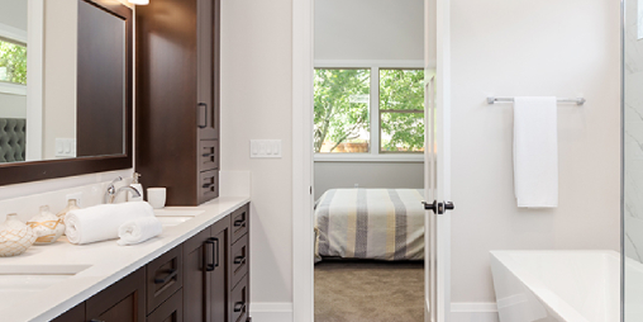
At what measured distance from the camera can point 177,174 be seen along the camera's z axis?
2.45 m

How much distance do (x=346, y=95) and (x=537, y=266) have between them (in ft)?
13.6

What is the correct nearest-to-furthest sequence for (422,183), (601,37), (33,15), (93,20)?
(33,15), (93,20), (601,37), (422,183)

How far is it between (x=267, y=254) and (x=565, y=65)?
6.70ft

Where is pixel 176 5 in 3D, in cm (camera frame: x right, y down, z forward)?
(-72, -78, 244)

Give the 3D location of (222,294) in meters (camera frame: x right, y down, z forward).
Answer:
(-0.44, 0.61, 2.24)

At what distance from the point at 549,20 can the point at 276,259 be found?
6.88 feet

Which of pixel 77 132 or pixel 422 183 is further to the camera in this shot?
pixel 422 183

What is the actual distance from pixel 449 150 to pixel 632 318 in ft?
5.77

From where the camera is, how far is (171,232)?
5.77ft

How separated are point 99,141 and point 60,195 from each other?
34 cm

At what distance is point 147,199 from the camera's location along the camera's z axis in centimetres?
243

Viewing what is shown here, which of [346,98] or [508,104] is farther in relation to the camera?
[346,98]

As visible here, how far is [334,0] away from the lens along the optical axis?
236 inches

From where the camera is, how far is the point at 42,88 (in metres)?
1.80

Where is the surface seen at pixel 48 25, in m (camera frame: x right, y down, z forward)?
(-0.99, -0.50, 1.84)

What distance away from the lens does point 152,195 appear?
7.80 feet

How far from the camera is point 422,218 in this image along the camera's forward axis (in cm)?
392

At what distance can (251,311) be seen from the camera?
2775mm

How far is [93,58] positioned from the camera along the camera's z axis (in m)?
2.12

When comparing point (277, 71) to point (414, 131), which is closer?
point (277, 71)

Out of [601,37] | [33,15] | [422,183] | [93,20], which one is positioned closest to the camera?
[33,15]

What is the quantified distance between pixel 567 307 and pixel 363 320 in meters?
1.38
